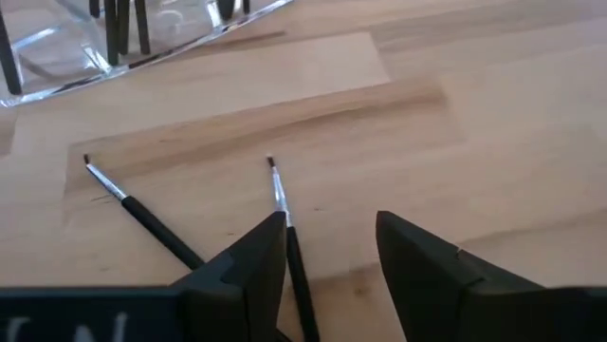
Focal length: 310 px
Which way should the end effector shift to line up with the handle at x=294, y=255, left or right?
left
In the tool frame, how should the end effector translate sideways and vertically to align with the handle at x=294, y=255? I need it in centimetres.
left 1.5 cm and down 2.0 cm
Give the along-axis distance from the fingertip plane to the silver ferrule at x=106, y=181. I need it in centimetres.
3.5 cm
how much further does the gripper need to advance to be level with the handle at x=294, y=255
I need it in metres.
0.013 m
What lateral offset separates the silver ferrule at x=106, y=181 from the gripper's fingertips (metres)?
left 0.103 m
